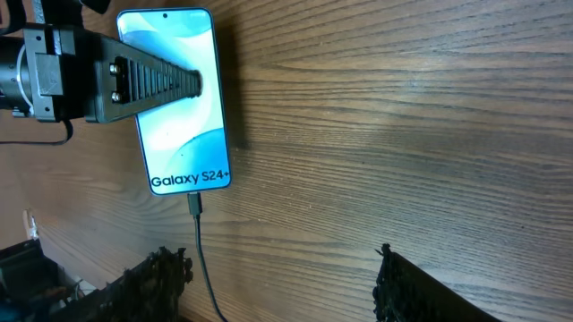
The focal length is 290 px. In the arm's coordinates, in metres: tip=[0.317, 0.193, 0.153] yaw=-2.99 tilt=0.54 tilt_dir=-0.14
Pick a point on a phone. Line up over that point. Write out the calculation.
Phone: at (182, 130)
Going straight down, the gripper lands at: (388, 155)
Offset right in the picture ≈ -0.164 m
Offset up in the picture ≈ 0.013 m
Picture right, in the arm's axes = (cos(yaw), sin(yaw)) = (cos(-2.99), sin(-2.99)) = (-0.989, -0.151)
Picture up, in the arm's axes = (-sin(yaw), cos(yaw)) = (0.151, -0.989)
Move = offset right × picture right + offset up × picture up = -0.164 × (-0.989, -0.151) + 0.013 × (0.151, -0.989) = (0.164, 0.012) m
Goal = tip + move = (0.317, 0.193) + (0.164, 0.012) = (0.481, 0.205) m
Length of the move = √(0.164² + 0.012²) = 0.164 m
Lined up before the move (within 0.02 m)? 0.164 ≥ 0.02, so no
